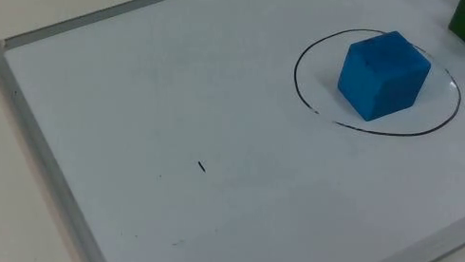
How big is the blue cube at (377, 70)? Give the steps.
Actual size ≈ 7.7 cm
Opposite edges: (351, 45), (411, 104)
Apparent size = √((411 − 351)² + (104 − 45)²) = 84 px
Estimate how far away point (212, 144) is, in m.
0.50
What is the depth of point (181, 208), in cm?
45.9
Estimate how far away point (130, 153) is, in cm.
49.8
